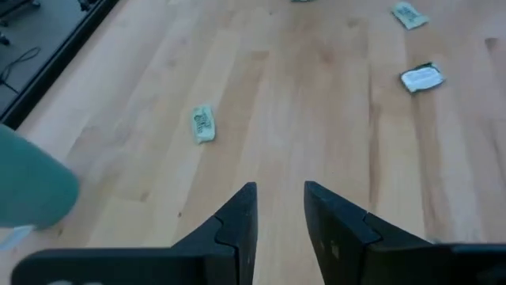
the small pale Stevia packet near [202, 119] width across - 2.8 cm
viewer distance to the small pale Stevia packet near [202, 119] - 32.9 cm
